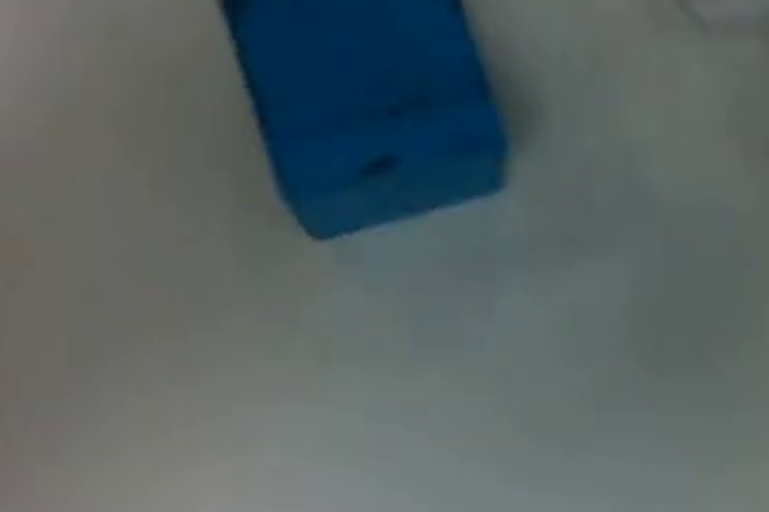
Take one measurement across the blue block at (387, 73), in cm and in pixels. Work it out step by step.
Physical size ≈ 4.9 cm
Opposite edges: (255, 113), (477, 46)
Size in pixels = √((477 − 255)² + (113 − 46)²) = 232 px
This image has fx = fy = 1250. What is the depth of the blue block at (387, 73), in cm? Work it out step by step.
Distance = focal length × physical size ÷ size in pixels = 1250 × 4.9 ÷ 232 = 26.4 cm
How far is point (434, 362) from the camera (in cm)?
30.8
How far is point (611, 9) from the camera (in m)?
0.32
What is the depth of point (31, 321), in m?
0.30
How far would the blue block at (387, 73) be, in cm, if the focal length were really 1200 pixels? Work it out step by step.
Distance = focal length × physical size ÷ size in pixels = 1200 × 4.9 ÷ 232 = 25.3 cm
